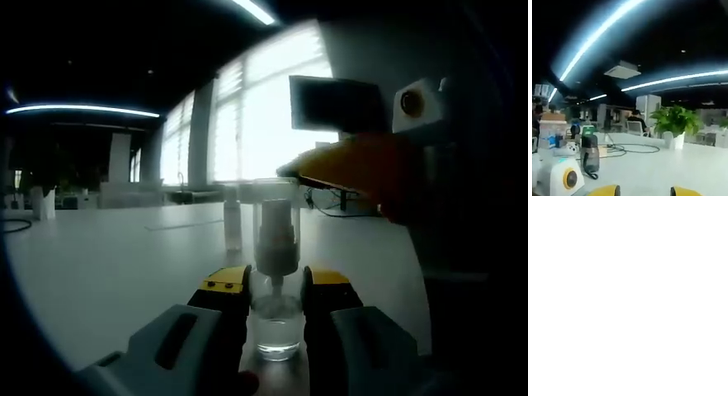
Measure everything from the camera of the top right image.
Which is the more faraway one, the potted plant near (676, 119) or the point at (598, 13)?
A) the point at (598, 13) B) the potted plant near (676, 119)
A)
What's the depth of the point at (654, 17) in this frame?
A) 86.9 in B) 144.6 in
A)
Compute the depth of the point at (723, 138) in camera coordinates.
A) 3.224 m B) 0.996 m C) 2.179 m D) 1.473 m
B)
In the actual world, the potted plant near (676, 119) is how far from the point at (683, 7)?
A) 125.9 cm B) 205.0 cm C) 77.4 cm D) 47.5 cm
B)
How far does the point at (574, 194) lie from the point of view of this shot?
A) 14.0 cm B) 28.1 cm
A)
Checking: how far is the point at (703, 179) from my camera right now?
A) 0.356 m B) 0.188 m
A)
